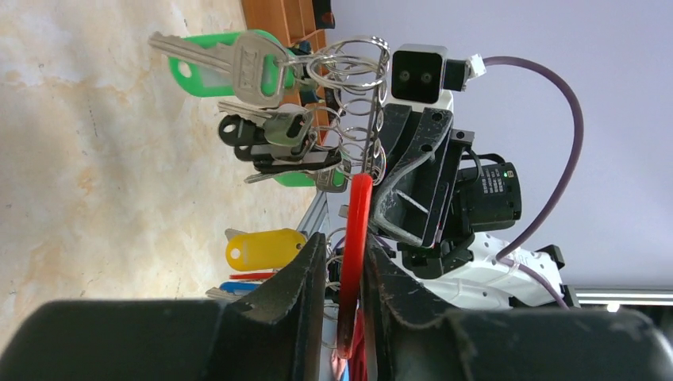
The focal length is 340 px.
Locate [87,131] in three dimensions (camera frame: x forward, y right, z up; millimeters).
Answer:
(195, -146, 34)

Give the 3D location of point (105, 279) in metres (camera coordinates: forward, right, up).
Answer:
(0.204, -0.142, -0.054)

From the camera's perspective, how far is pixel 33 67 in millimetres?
167

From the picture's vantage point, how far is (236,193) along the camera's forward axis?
375 millimetres

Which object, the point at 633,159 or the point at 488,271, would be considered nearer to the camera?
the point at 488,271

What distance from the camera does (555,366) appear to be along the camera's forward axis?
0.03m

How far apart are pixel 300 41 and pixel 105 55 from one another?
28.8 cm

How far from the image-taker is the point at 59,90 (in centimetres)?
17.9

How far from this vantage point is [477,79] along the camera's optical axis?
667 mm

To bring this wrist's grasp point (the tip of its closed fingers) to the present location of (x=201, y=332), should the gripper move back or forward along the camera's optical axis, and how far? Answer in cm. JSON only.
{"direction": "back", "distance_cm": 10.9}

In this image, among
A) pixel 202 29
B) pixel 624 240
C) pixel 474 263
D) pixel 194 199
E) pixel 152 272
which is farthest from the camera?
pixel 624 240

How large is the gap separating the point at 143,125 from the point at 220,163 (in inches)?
4.24

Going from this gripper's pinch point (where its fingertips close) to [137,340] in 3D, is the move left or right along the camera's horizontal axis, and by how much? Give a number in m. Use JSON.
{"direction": "left", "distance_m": 0.019}

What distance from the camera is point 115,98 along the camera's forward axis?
215 millimetres

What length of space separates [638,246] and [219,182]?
0.89 meters

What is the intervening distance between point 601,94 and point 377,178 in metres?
0.68

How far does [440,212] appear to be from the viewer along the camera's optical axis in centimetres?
24.3

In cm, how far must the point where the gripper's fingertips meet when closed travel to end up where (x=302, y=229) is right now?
47.5

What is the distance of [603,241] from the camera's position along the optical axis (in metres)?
0.76

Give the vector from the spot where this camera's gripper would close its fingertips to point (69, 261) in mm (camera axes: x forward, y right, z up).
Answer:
(32, -146, -19)

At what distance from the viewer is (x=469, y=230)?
13.38 inches

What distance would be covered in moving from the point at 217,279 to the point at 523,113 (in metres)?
0.64

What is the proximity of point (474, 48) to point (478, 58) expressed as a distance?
1.384ft

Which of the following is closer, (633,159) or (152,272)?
(152,272)

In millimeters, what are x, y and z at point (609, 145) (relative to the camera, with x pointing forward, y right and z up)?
(680, 537, 90)

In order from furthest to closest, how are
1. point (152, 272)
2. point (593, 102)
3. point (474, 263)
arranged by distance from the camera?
point (593, 102) > point (474, 263) > point (152, 272)

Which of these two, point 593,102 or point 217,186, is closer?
point 217,186
